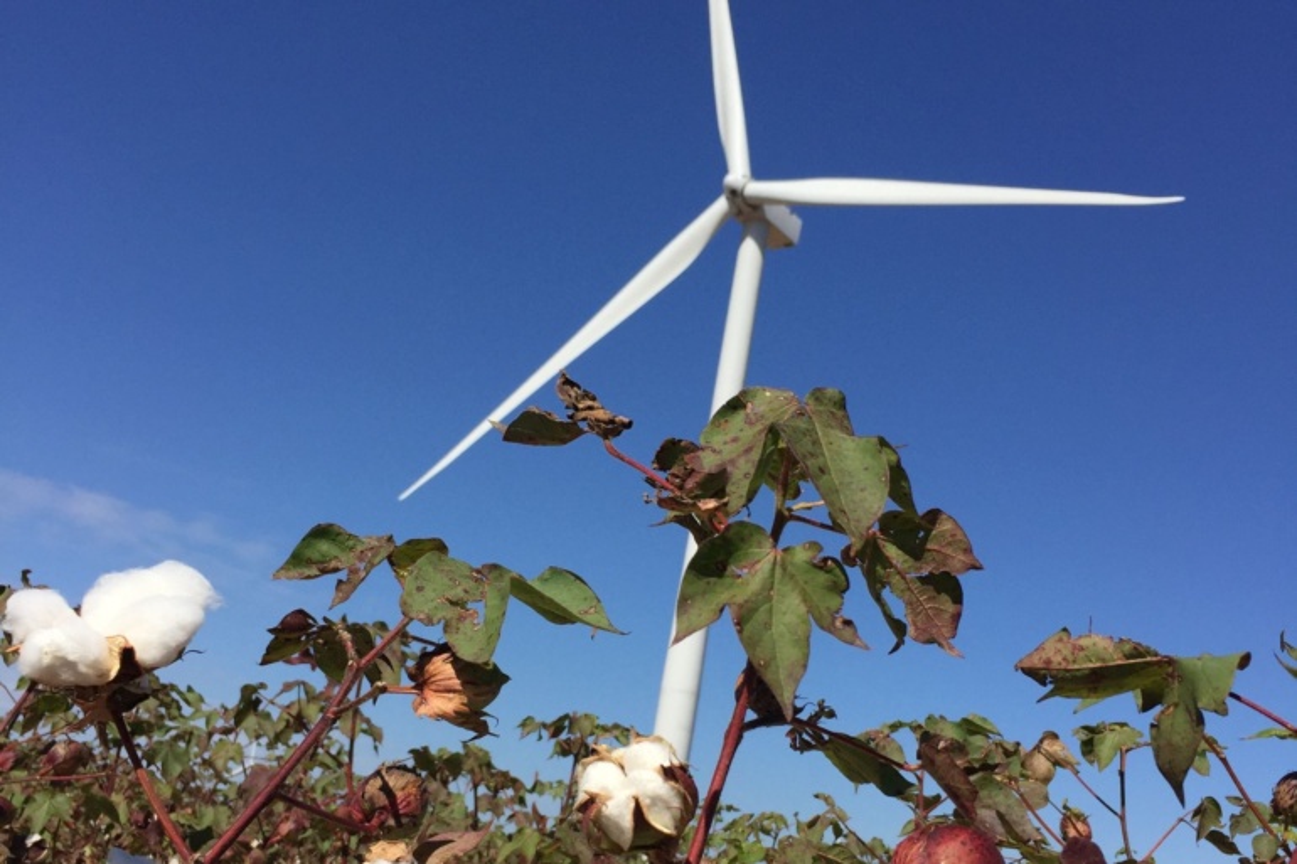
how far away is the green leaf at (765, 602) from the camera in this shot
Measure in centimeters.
74.4 centimeters.
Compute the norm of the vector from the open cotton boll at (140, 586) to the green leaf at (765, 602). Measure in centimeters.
28.6 centimeters.
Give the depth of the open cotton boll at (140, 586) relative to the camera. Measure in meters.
0.793 meters.
